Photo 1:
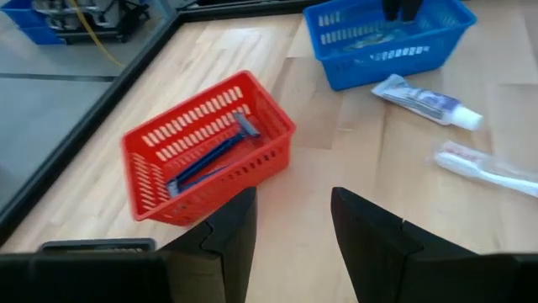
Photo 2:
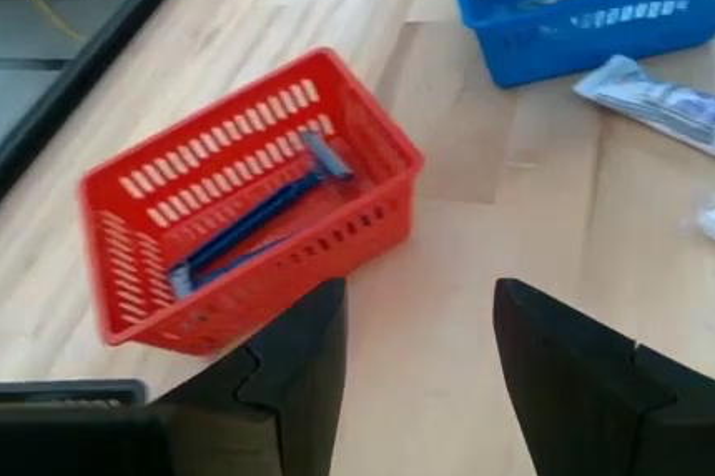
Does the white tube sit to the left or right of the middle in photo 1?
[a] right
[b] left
a
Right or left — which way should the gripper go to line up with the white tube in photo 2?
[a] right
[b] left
a
